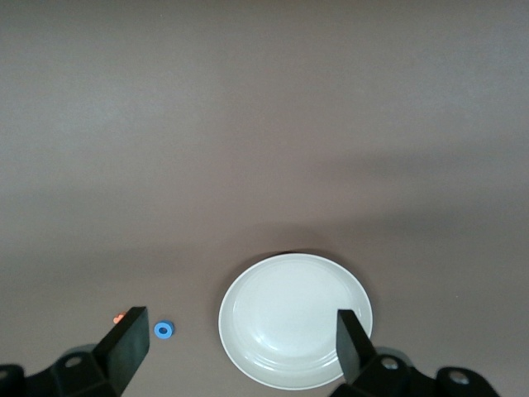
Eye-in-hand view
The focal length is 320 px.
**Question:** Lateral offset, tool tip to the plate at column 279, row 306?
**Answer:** right by 1.2 inches

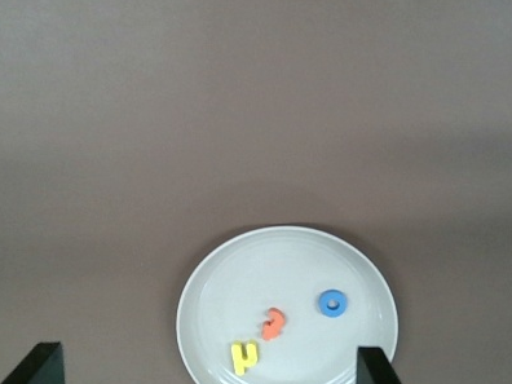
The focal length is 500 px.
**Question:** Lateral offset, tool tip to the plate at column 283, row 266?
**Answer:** right by 1.8 inches

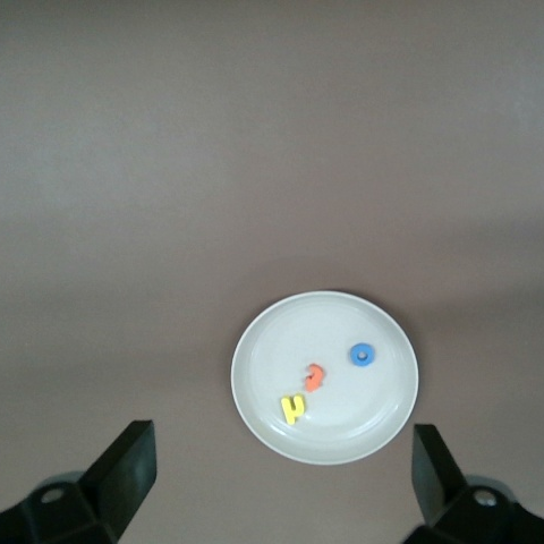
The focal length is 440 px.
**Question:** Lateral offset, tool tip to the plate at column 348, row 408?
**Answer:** right by 1.9 inches

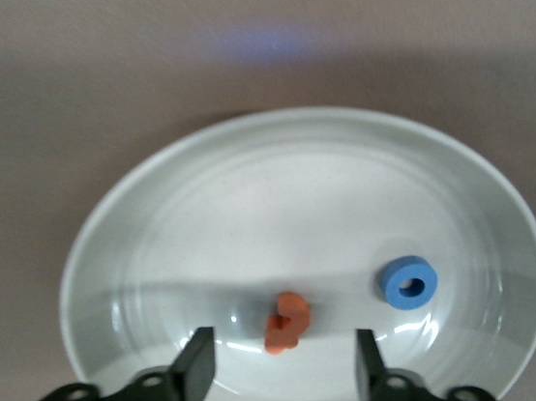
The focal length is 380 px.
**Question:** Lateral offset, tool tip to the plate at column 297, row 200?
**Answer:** right by 0.2 inches

